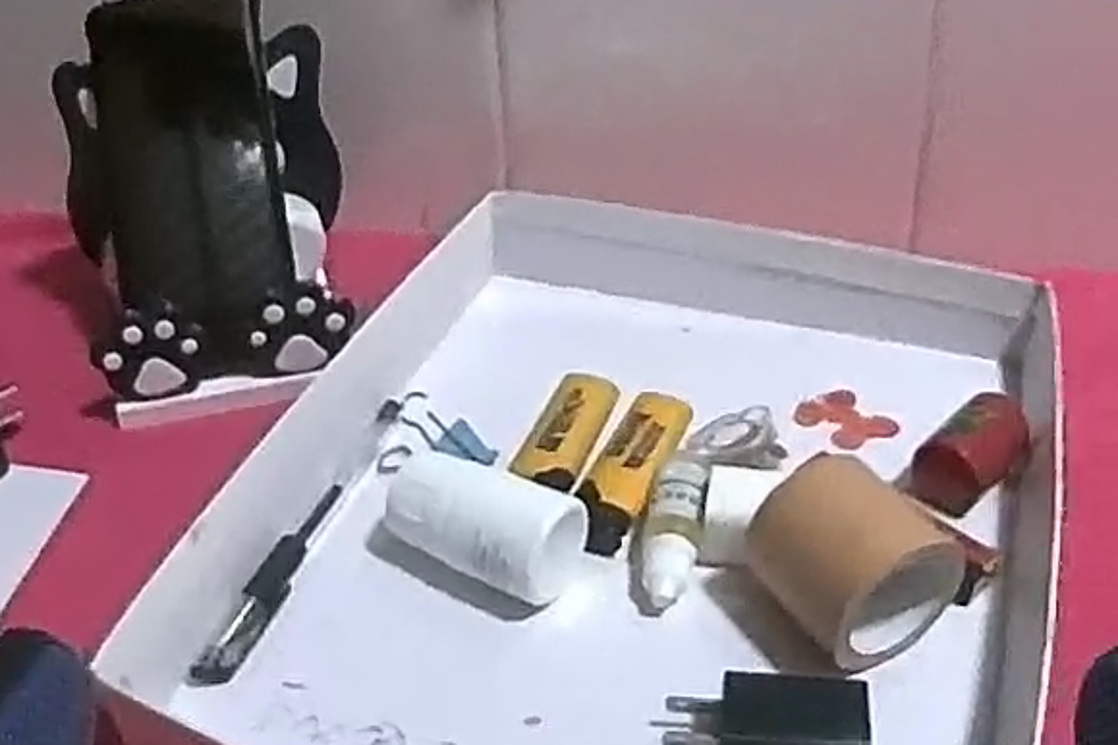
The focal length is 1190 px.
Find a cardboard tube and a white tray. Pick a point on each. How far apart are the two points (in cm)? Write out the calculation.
Cardboard tube: pixel (860, 566), depth: about 33.0 cm
White tray: pixel (408, 715), depth: about 33.9 cm
Offset in the image plane: about 13.9 cm
Depth offset = 33.9 - 33.0 = 0.9 cm
Total distance = sqrt(offset in the image plane^2 + depth offset^2) = sqrt(13.9^2 + 0.9^2) = 13.9 cm
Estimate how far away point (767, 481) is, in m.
0.39
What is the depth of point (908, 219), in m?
0.55
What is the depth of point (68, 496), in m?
0.42
